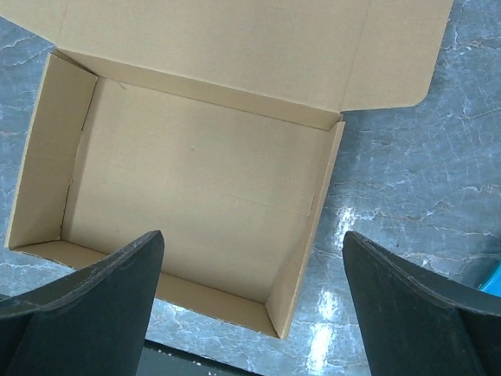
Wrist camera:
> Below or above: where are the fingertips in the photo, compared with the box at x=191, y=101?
Below.
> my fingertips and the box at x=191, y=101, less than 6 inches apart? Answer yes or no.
No.
